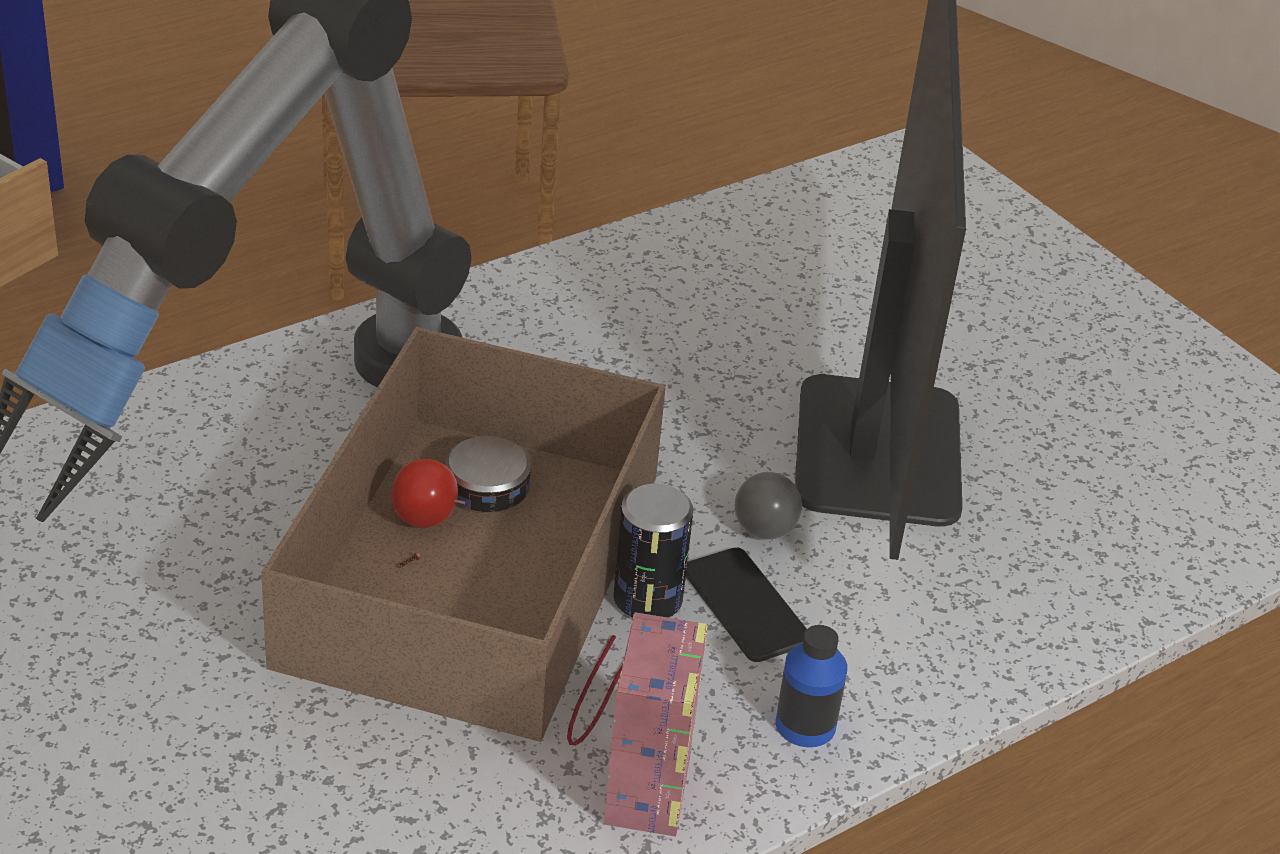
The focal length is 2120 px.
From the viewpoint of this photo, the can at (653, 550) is 6.3 feet away.
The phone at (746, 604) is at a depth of 6.6 feet.
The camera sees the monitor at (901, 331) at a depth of 6.8 feet.
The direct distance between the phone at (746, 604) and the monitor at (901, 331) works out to 1.0 feet.
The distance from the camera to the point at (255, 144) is 6.1 feet.
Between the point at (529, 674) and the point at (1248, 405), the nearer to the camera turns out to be the point at (529, 674).
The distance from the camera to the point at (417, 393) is 7.1 feet.
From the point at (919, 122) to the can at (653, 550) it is 1.8 feet.
